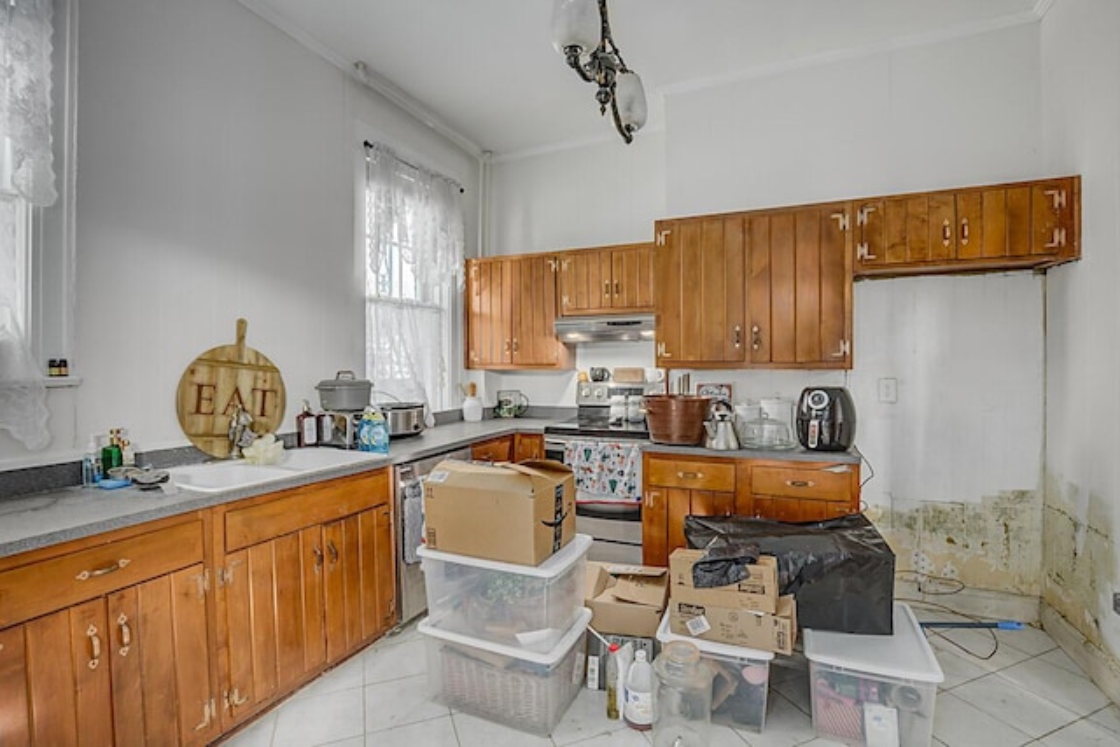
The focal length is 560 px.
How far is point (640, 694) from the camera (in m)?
2.059
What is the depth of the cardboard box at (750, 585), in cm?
204.5
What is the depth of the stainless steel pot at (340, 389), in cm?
301.4
